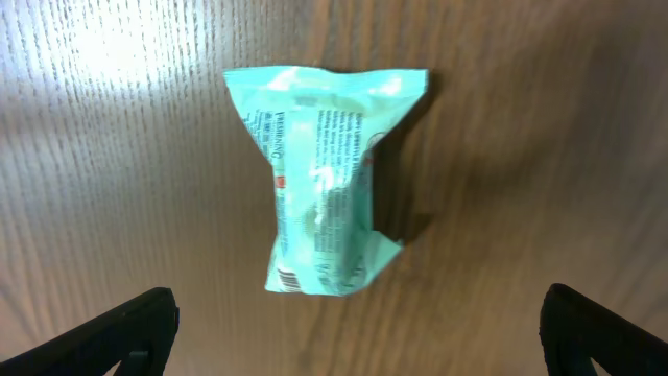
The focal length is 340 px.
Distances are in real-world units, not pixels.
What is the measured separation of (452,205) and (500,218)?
3.1 centimetres

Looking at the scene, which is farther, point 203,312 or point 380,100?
point 203,312

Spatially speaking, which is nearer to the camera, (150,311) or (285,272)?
(150,311)

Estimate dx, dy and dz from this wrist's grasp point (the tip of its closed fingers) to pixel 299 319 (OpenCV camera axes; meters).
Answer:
(-0.024, 0.053, 0.131)

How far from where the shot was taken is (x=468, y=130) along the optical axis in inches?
6.99

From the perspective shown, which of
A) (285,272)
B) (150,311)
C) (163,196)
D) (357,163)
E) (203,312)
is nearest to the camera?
(150,311)

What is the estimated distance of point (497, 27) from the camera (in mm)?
159

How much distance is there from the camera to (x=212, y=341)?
0.23 meters

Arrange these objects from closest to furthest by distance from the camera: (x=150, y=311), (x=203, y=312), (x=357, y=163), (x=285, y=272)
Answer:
(x=150, y=311) → (x=357, y=163) → (x=285, y=272) → (x=203, y=312)

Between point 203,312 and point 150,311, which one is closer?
point 150,311

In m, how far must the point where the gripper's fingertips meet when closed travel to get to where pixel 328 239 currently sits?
0.05

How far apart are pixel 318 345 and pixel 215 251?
0.321ft

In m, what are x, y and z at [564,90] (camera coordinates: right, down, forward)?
(0.115, -0.050, 0.170)

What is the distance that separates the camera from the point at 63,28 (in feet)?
0.52

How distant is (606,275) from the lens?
0.21 metres

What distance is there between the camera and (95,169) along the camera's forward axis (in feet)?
0.61

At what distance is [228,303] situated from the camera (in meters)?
0.22

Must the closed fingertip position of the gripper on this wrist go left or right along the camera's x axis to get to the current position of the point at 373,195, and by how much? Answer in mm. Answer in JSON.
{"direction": "right", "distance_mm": 22}

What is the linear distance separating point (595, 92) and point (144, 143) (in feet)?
0.77

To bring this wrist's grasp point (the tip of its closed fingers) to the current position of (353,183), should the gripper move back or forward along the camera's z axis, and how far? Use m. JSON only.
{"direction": "forward", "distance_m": 0.045}

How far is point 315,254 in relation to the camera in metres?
0.15

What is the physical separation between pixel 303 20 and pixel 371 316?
0.18 metres

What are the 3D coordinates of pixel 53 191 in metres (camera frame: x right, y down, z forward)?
(-0.161, 0.002, 0.191)

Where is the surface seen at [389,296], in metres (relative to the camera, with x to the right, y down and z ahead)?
(0.034, 0.069, 0.219)

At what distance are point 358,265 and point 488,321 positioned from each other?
0.12 metres

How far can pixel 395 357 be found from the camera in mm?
239

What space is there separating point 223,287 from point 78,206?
0.10m
